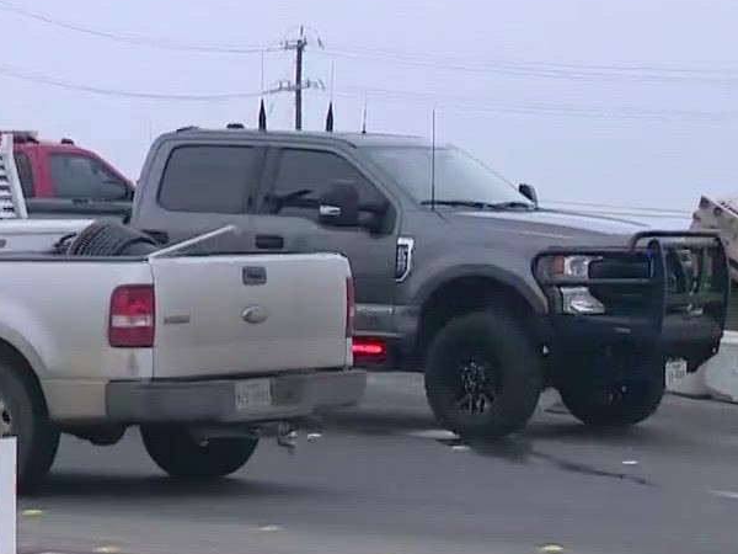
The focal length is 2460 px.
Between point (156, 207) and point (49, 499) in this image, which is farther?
point (156, 207)

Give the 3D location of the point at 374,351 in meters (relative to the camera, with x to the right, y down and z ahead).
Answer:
(0.04, 0.48, 15.98)

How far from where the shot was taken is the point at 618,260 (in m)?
15.7

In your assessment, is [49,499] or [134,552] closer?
[134,552]

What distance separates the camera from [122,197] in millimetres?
28229

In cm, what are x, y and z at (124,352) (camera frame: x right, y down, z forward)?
(-120, 37, 1246)

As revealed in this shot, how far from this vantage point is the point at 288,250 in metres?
14.4

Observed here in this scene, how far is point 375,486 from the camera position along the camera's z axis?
13700mm

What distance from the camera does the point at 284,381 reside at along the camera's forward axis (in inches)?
510

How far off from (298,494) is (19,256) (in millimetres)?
1943

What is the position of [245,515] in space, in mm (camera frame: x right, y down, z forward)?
(-612, 1191, 12507)

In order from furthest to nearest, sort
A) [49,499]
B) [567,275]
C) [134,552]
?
1. [567,275]
2. [49,499]
3. [134,552]

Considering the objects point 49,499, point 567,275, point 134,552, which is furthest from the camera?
point 567,275

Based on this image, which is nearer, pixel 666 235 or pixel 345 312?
pixel 345 312

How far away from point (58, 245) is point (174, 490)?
179 centimetres

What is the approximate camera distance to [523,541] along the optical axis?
1157cm

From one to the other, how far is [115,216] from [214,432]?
933 centimetres

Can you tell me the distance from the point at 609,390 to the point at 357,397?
11.8 feet

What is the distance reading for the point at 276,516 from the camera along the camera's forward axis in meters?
12.5

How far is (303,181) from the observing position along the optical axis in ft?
54.8

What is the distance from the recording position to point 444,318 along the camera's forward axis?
626 inches

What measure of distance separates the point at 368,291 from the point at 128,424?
369cm

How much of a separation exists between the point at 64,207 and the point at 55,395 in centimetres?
1255
